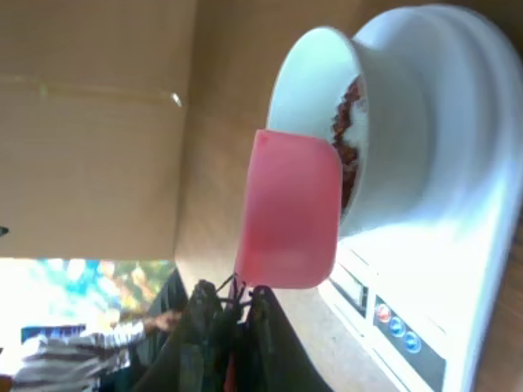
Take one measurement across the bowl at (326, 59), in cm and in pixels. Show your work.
True span ≈ 11.2 cm
Opposite edges: (300, 39), (413, 206)
Span in the image = √((413 − 300)² + (206 − 39)²) = 202 px
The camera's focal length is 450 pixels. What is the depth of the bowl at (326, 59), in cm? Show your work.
Depth = focal length × true span ÷ span in the image = 450 × 11.2 ÷ 202 = 25.0 cm
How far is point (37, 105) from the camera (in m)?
0.970
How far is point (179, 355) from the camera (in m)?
0.063
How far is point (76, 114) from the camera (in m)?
0.992
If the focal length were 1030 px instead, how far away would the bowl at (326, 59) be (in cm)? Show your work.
Depth = focal length × true span ÷ span in the image = 1030 × 11.2 ÷ 202 = 57.1 cm
